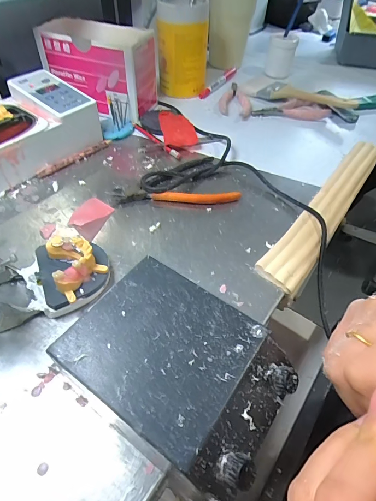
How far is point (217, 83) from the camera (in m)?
0.585
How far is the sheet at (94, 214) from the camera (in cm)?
34.7
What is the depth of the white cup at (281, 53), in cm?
62.9
